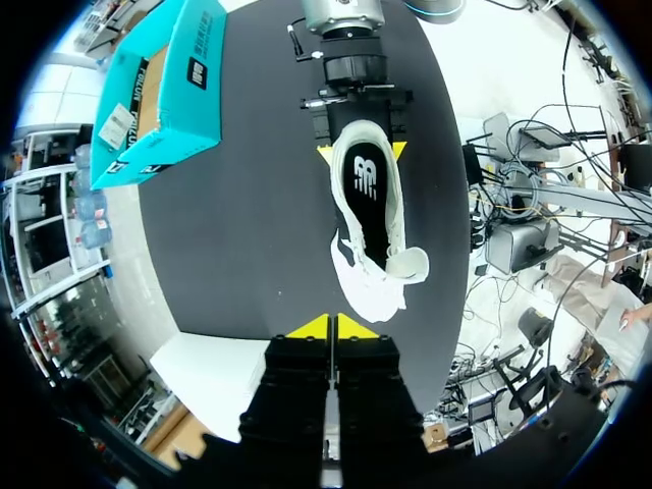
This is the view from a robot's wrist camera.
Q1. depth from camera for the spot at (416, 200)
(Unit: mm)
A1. 315 millimetres

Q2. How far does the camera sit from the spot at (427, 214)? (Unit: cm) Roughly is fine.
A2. 32 centimetres

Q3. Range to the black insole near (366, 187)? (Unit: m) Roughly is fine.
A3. 0.28 metres

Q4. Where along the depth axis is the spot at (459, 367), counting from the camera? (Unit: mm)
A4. 1206 millimetres

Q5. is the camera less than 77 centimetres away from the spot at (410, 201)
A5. yes

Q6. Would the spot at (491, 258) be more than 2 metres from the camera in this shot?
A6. no

